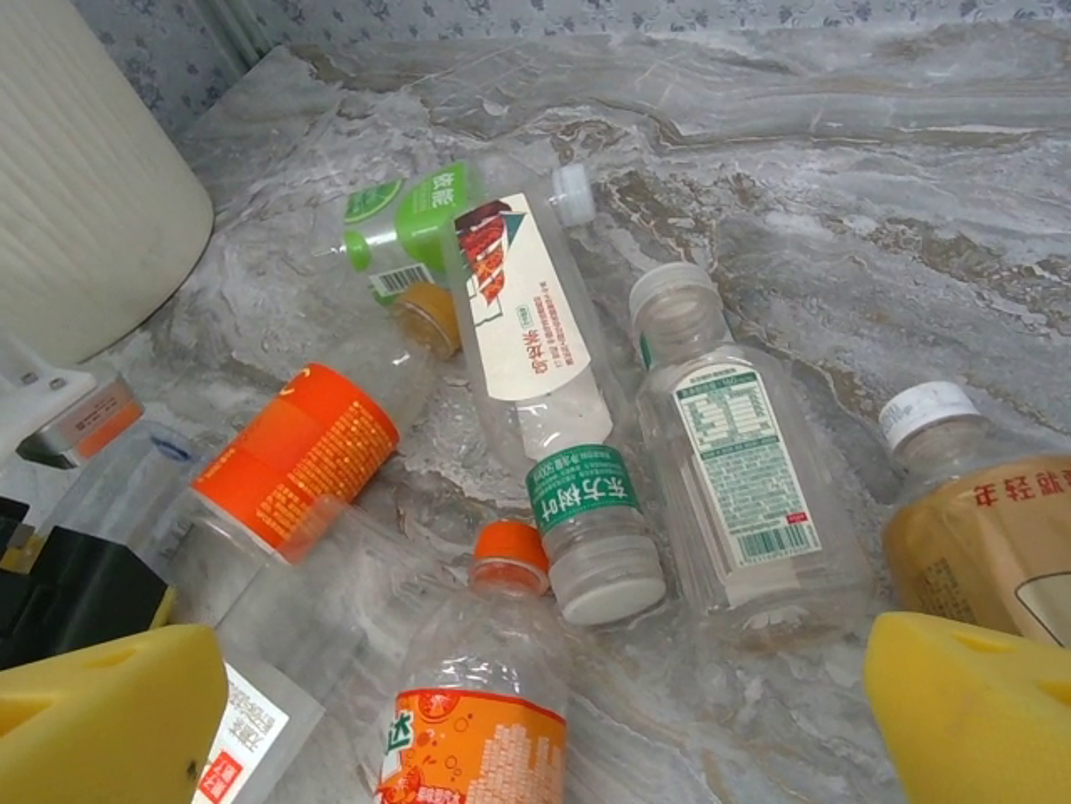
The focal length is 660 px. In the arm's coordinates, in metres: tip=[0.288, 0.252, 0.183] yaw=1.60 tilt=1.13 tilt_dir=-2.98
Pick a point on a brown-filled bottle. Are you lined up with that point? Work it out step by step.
Brown-filled bottle: pixel (988, 520)
Going straight down, the gripper lands at: (678, 799)
Error right in the picture ~ 0.102 m
Error up in the picture ~ 0.056 m
Picture right, in the arm's axes = (cos(yaw), sin(yaw)) = (cos(1.60), sin(1.60)) = (-0.029, 1.000)
Picture up, in the arm's axes = (-sin(yaw), cos(yaw)) = (-1.000, -0.029)
Move = error right * picture right + error up * picture up = 0.102 * (-0.029, 1.000) + 0.056 * (-1.000, -0.029) = (-0.059, 0.100) m
New position = tip + move = (0.288, 0.252) + (-0.059, 0.100) = (0.229, 0.352) m
Length of the move = sqrt((-0.059)**2 + 0.100**2) = 0.116 m
Lined up (within 0.02 m)? 0.116 >= 0.02, so no
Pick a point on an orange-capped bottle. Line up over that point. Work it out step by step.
Orange-capped bottle: pixel (486, 704)
Going straight down, the gripper lands at: (678, 799)
Error right in the picture ~ -0.051 m
Error up in the picture ~ 0.023 m
Picture right, in the arm's axes = (cos(yaw), sin(yaw)) = (cos(1.60), sin(1.60)) = (-0.029, 1.000)
Picture up, in the arm's axes = (-sin(yaw), cos(yaw)) = (-1.000, -0.029)
Move = error right * picture right + error up * picture up = -0.051 * (-0.029, 1.000) + 0.023 * (-1.000, -0.029) = (-0.022, -0.052) m
New position = tip + move = (0.288, 0.252) + (-0.022, -0.052) = (0.266, 0.200) m
Length of the move = sqrt((-0.022)**2 + (-0.052)**2) = 0.056 m
Lined up before the move (within 0.02 m)? 0.056 >= 0.02, so no
